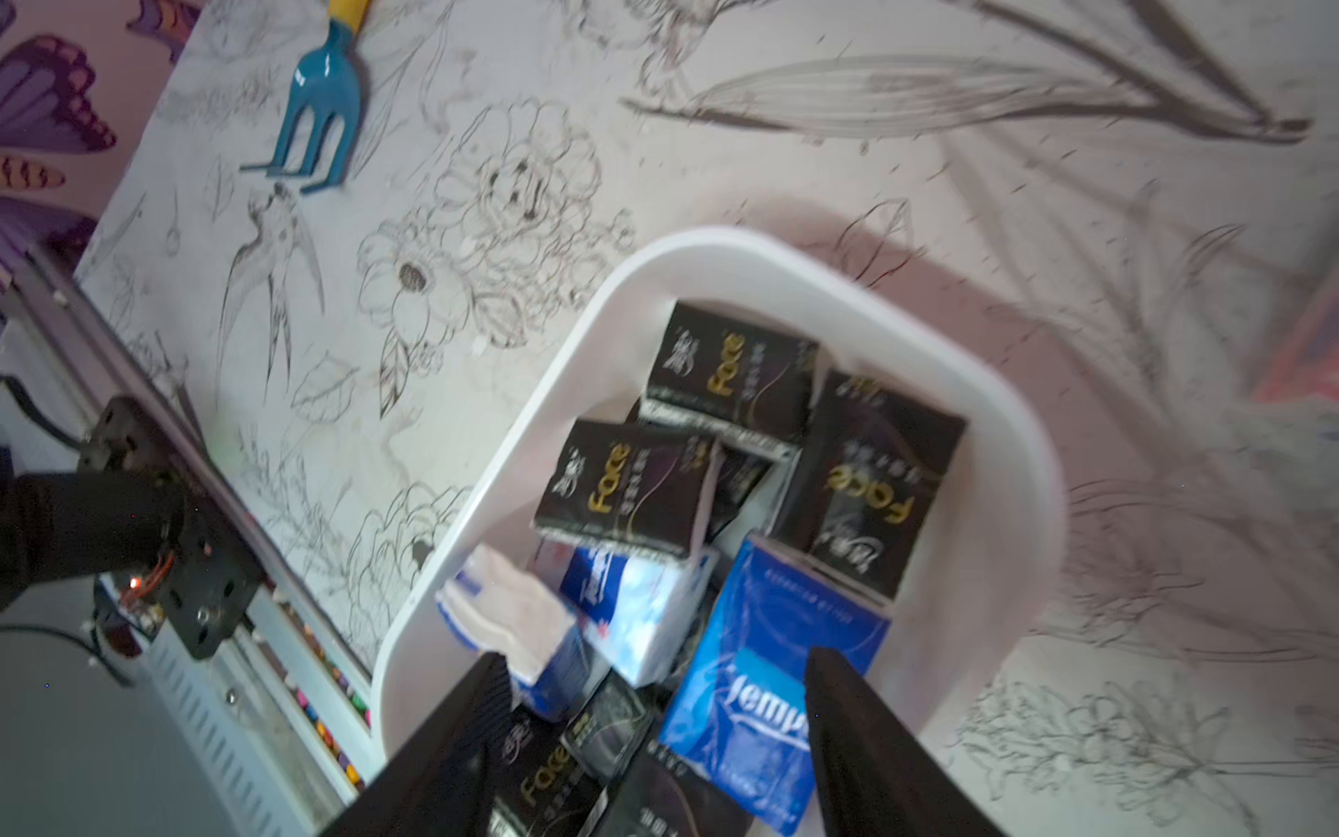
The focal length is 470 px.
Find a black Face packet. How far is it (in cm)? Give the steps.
Position in the image: (872, 466)
Opposite edges: (827, 565), (899, 394)
Apparent size = √((899 - 827)² + (565 - 394)²) = 186 px
Actual size ≈ 5.9 cm
Depth = focal length × actual size / apparent size = 470 × 5.9 / 186 = 14.9 cm
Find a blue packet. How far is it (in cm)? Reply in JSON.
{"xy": [736, 722], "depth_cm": 15.5}
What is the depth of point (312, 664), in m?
0.286
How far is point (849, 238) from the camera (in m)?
0.214
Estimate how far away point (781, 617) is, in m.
0.155
